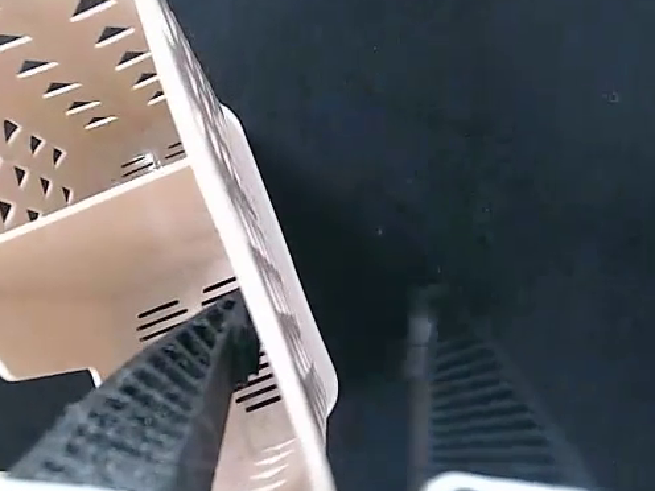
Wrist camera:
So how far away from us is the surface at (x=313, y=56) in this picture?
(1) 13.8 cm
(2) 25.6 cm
2

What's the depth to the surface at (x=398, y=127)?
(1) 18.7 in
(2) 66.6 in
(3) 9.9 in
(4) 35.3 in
3

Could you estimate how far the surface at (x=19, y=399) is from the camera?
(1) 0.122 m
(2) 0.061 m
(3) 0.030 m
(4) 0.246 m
4

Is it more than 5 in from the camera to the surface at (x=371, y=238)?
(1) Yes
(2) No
1

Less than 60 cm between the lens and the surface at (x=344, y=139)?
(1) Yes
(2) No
1

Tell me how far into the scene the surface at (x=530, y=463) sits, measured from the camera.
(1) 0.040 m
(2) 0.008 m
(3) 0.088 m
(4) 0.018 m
3

